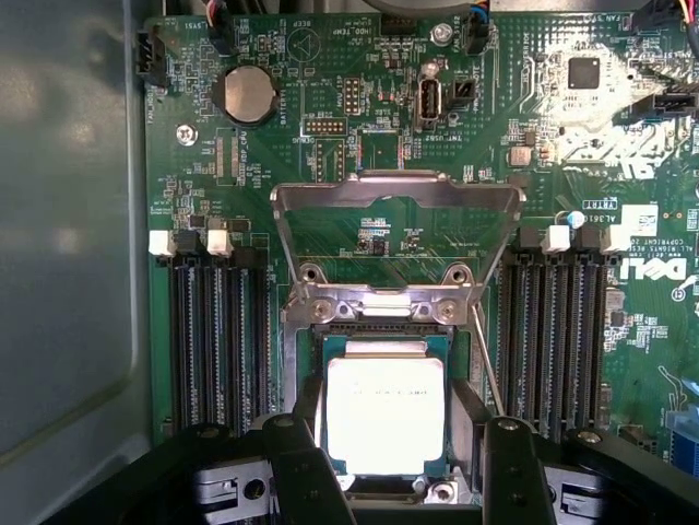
Q1. Tell me the distance from the viewpoint to the cpu cover located at (395,191). Report lengths in inches. Roughly is fine. Answer in JSON.
A1. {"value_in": 4}

Q2. Is pixel (308,147) less than 9 inches out from the lens? Answer in JSON.
A2. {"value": true}

Q3. Report the depth value at pixel (66,217). Report lengths in inches. Roughly is fine. Answer in JSON.
A3. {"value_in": 5}

Q4. Which is at less depth: pixel (194,25) or pixel (73,480)? Answer in JSON.
A4. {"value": "pixel (73,480)"}

